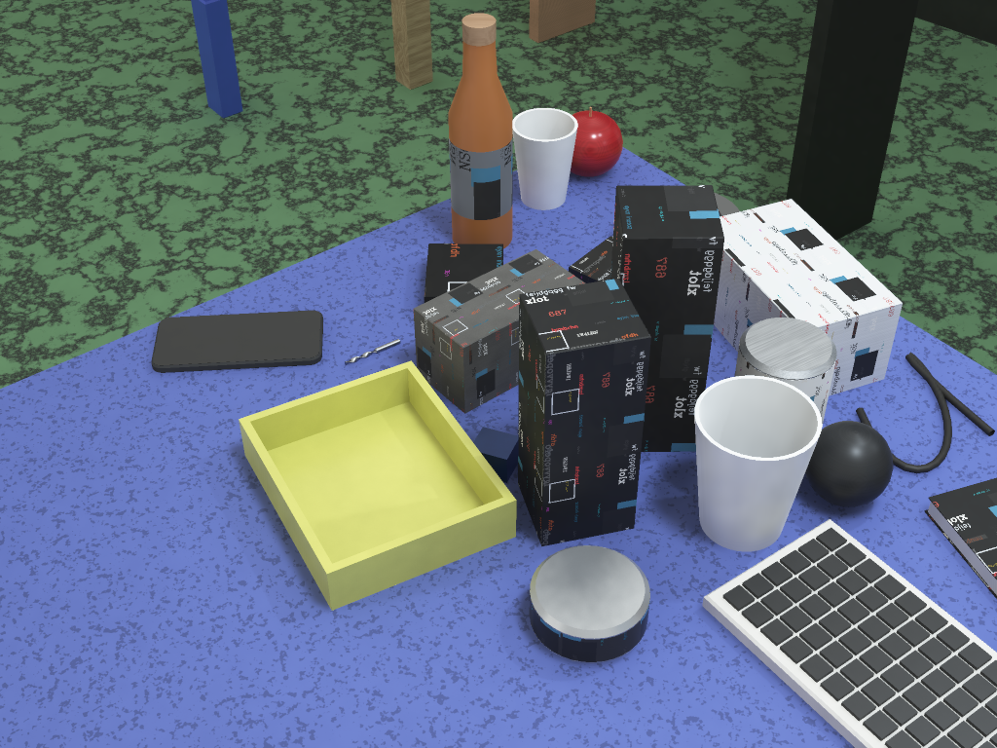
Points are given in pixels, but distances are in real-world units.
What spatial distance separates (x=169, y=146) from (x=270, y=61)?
44.3 cm

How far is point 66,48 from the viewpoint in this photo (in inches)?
134.09

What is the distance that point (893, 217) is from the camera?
9.198 ft

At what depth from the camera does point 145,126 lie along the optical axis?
10.192 ft

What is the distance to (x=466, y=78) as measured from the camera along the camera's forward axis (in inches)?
47.32

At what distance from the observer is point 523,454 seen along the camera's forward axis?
40.28 inches

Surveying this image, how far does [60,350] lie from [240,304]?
53.75 inches

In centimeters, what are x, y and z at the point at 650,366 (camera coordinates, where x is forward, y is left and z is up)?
(103.2, -11.8, 0.6)

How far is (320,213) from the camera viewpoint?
2825 mm

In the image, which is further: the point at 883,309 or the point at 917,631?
the point at 883,309

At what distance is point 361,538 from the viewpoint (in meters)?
1.018

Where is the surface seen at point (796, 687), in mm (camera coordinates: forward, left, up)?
(906, -203, -213)

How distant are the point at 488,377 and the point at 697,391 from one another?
0.181 meters

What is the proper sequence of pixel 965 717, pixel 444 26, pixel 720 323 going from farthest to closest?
1. pixel 444 26
2. pixel 720 323
3. pixel 965 717

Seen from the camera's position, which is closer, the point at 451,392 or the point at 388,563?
the point at 388,563

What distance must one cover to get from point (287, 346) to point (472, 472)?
241 mm

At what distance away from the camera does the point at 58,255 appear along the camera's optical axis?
8.905ft
